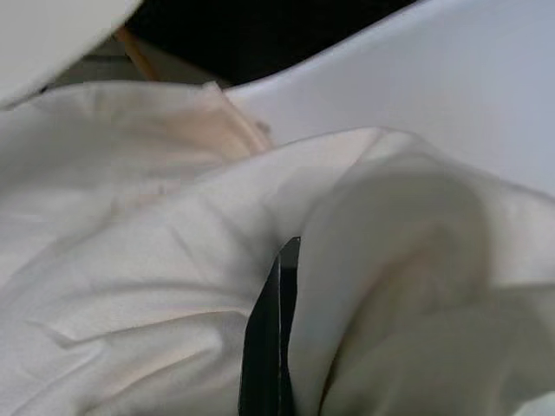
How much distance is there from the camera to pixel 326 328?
0.067 meters

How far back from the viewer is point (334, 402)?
6.4cm

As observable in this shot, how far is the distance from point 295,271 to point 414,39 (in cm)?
32.0

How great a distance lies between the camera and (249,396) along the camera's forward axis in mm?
64

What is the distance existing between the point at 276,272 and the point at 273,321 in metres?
0.010

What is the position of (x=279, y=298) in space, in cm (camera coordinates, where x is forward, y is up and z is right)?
(7.0, -1.9, 0.0)

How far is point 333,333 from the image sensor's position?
67mm

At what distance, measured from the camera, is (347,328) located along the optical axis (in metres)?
0.067

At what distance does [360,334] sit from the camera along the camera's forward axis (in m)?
0.068

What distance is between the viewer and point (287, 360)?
0.209 feet

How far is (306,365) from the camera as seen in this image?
0.064 m

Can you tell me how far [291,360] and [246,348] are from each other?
0.011m

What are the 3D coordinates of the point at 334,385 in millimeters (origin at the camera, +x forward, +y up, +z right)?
(64, -33, 10)

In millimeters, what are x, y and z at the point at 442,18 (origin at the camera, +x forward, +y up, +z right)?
(303, 160, 143)

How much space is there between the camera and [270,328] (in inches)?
2.67
